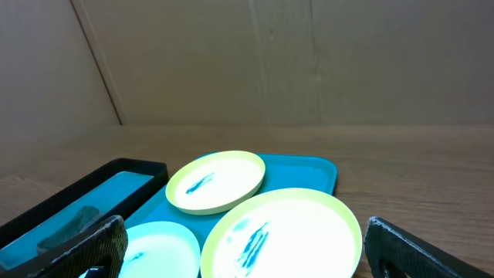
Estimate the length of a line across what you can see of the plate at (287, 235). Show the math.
Actual size: about 18.2 cm
Opposite edges: (210, 233), (360, 233)
Size in the image = 360 - 210 = 150 px
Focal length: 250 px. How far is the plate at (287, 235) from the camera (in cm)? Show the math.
Depth = focal length * actual size / size in the image = 250 * 18.2 / 150 = 30.3 cm
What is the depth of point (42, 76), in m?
0.83
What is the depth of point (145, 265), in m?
0.32
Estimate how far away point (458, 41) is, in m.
0.43
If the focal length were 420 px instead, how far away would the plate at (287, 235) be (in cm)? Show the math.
Depth = focal length * actual size / size in the image = 420 * 18.2 / 150 = 51.0 cm
